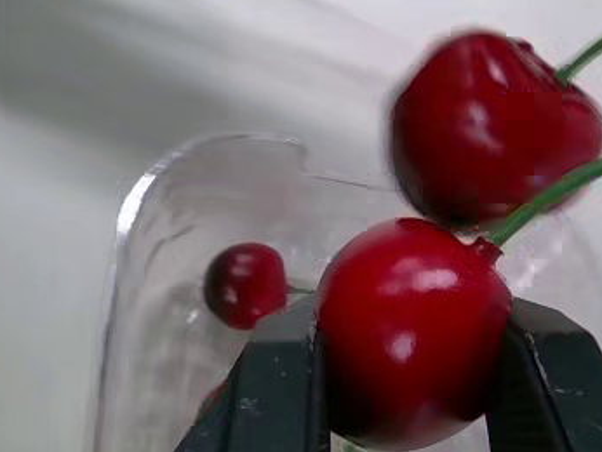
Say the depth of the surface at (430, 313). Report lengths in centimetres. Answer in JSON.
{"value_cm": 8.1}

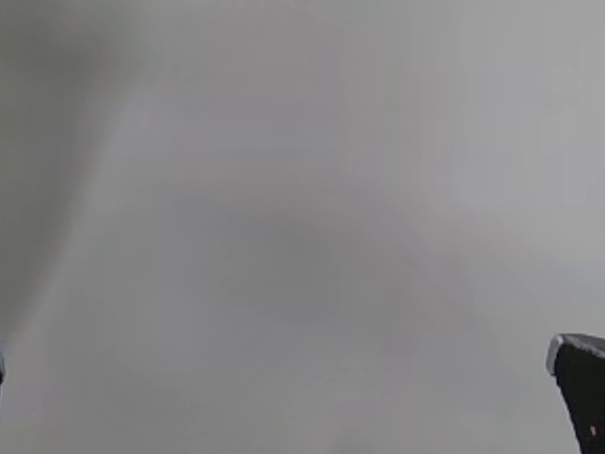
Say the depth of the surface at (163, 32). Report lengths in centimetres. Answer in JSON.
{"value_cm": 17.9}

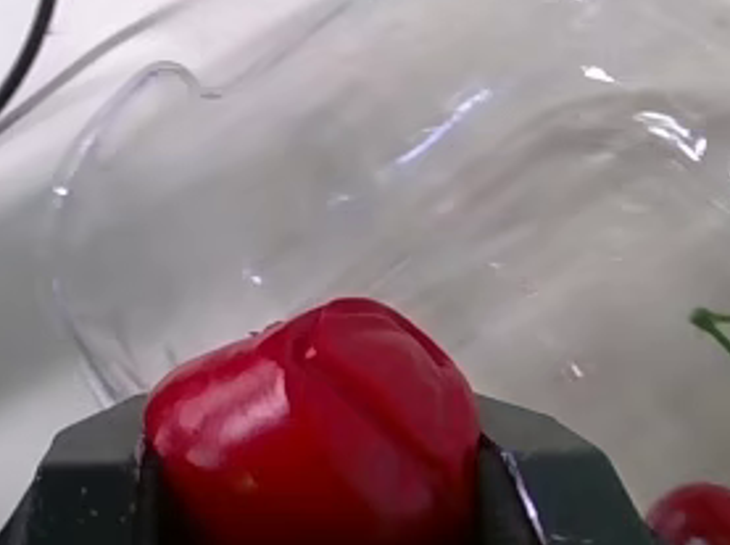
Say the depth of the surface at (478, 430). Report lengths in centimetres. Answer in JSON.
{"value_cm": 8.4}

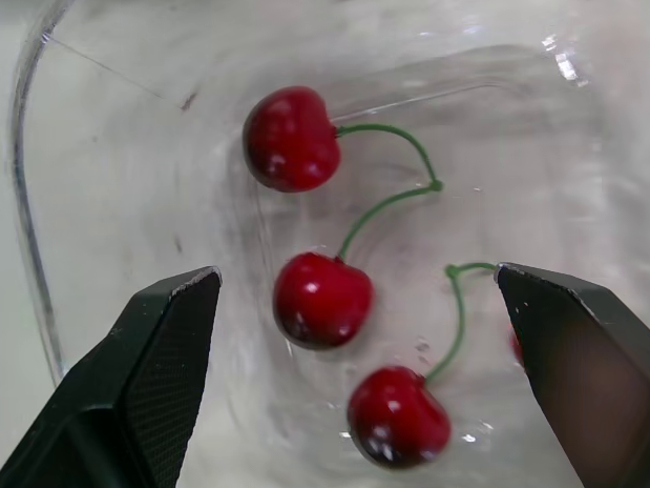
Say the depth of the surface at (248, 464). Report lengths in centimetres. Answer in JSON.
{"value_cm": 15.4}

